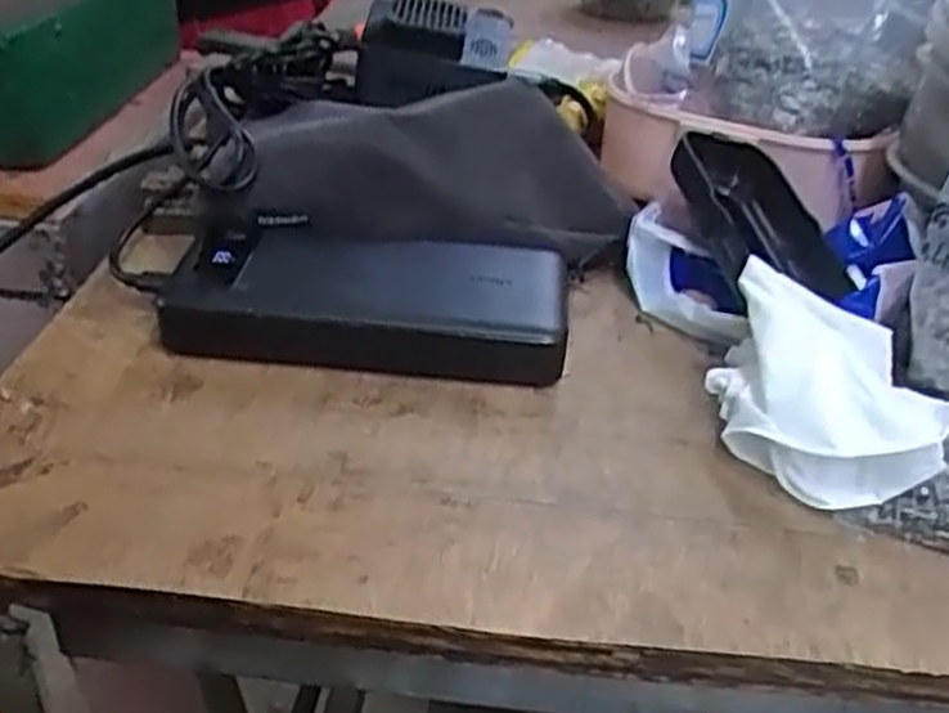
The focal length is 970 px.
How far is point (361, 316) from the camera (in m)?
0.38
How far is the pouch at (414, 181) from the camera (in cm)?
44.7
